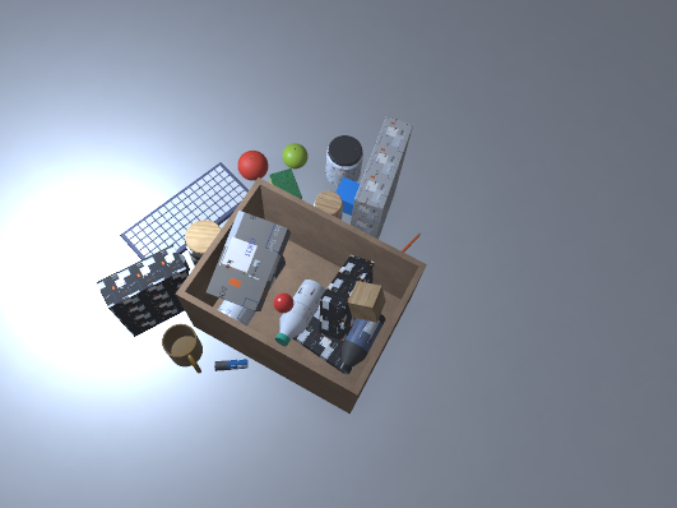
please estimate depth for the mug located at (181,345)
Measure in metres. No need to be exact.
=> 1.4 m
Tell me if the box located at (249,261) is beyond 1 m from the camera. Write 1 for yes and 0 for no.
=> 1
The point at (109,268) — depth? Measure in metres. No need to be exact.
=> 1.5 m
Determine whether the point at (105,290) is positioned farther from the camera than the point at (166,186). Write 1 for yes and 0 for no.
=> 0
